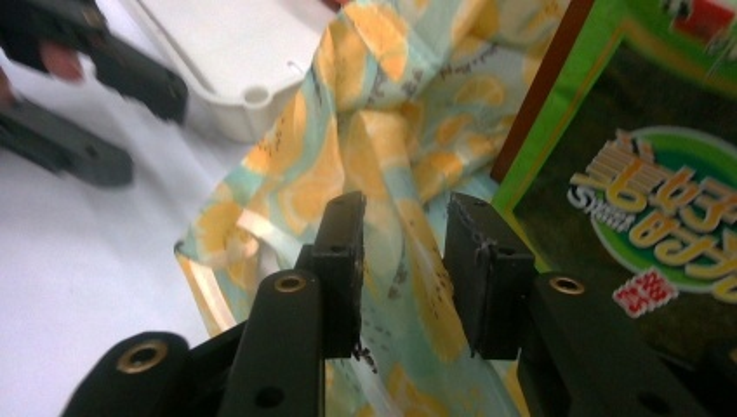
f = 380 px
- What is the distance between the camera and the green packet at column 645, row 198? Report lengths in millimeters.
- about 118 millimeters
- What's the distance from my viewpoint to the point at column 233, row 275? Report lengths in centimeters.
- about 14.4 centimeters
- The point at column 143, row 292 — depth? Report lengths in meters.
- about 0.177 meters
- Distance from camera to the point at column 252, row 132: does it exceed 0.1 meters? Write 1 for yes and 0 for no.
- 1
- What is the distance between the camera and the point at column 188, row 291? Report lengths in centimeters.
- about 17.8 centimeters
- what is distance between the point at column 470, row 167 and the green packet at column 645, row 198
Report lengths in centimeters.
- about 9.2 centimeters
